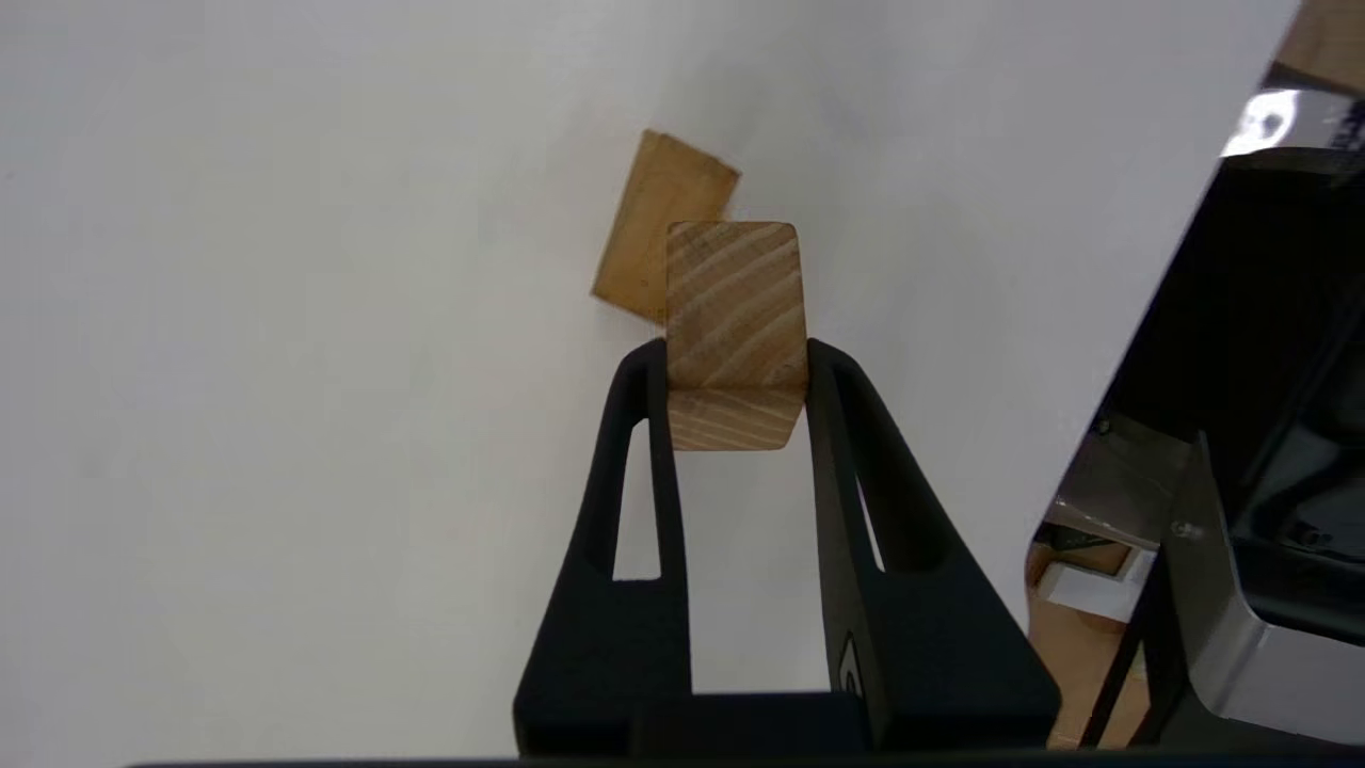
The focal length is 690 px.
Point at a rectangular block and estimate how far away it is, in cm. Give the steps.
Pixel: (734, 321)
Edges: (664, 337), (806, 334)
Size in the image = sqrt((806 - 664)**2 + (337 - 334)**2) = 142 px
Actual size ~ 2.5 cm
Depth = focal length * actual size / size in the image = 690 * 2.5 / 142 = 12.1 cm
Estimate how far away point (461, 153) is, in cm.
26.2
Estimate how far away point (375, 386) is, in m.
0.29
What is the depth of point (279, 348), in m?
0.28
